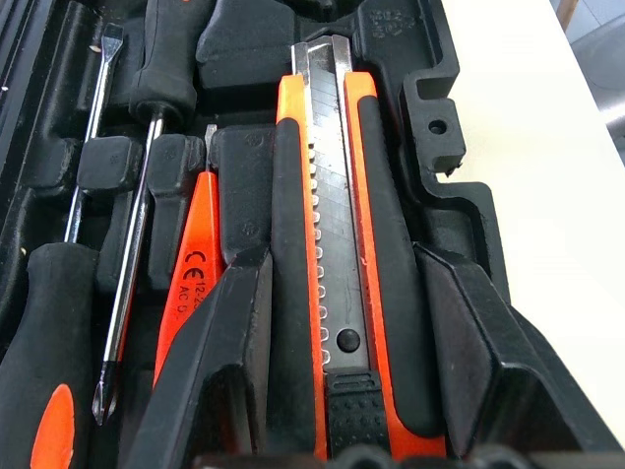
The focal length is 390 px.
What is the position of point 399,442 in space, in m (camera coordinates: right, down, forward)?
(0.016, 0.040, 0.073)

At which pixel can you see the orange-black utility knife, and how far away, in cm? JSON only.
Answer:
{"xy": [327, 225], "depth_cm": 9.7}

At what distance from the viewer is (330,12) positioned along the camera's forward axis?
0.143m

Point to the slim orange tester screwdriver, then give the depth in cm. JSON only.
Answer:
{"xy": [195, 265], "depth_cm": 10.4}

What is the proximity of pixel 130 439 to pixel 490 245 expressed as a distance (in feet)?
0.335

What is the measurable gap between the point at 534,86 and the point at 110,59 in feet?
0.518

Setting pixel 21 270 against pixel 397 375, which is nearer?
pixel 397 375

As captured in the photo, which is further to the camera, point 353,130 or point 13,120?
point 13,120

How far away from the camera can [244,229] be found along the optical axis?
0.353 ft

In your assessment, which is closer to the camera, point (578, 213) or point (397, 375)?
point (397, 375)

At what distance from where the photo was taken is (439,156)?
0.342ft

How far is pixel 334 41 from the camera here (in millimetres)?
127

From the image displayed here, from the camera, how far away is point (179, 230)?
0.371ft

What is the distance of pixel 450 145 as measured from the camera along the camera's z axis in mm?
105

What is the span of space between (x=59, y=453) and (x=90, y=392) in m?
0.014

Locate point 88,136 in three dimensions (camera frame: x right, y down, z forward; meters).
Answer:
(-0.076, -0.033, 0.132)

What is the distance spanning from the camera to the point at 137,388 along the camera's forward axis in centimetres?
10.2

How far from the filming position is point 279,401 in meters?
0.076
